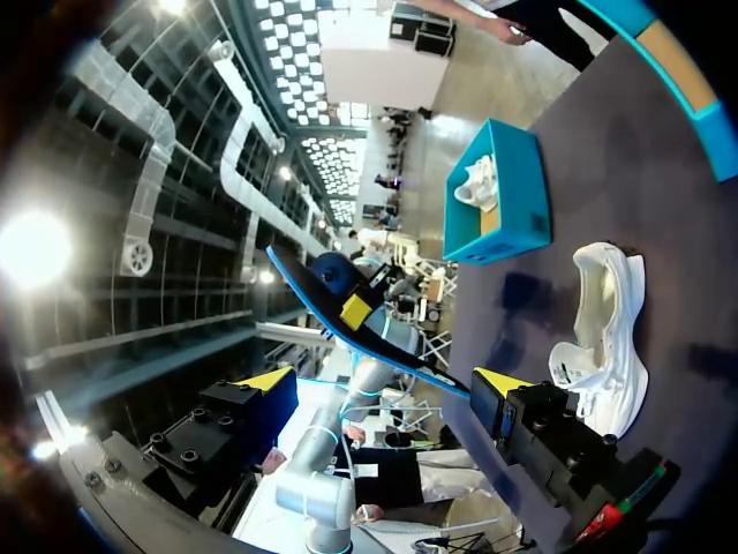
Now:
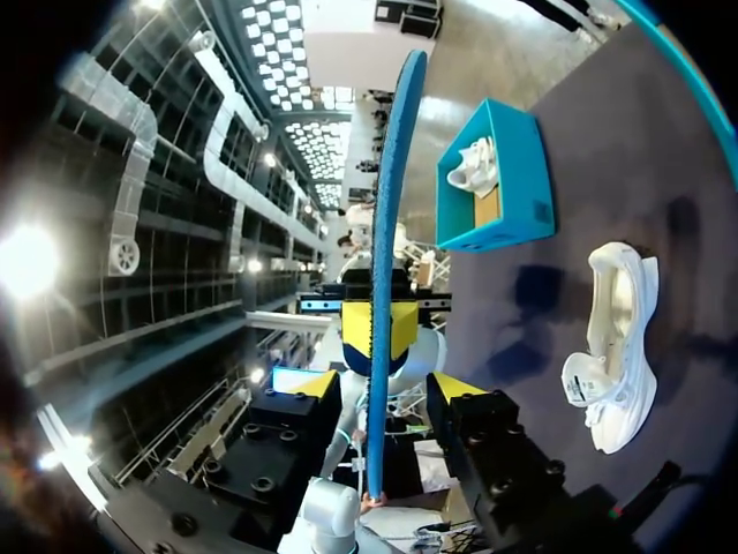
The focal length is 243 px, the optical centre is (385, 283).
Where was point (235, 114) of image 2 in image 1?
[253, 126]
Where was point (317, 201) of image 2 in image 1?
[331, 216]
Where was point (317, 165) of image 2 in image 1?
[332, 181]
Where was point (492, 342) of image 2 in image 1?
[493, 347]
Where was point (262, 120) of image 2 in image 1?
[278, 133]
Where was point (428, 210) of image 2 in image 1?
[439, 230]
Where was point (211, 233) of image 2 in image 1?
[225, 242]
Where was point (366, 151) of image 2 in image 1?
[380, 169]
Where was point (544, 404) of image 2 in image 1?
hidden
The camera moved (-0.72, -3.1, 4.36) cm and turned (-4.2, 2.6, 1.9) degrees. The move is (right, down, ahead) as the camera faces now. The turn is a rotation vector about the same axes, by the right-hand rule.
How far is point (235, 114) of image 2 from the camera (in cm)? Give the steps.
In image 1: (253, 126)
Lens distortion: too large to triangulate
Depth by eye ≈ 416.2 cm
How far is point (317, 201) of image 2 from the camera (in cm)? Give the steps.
In image 1: (331, 216)
Lens distortion: small
Corrected for the turn = (331, 216) rotated by (4.2, -2.6, -1.9) degrees = (315, 198)
Shift in y = 198 − 201 = -3 px, too small to triangulate
Depth by eye ≈ 739.5 cm
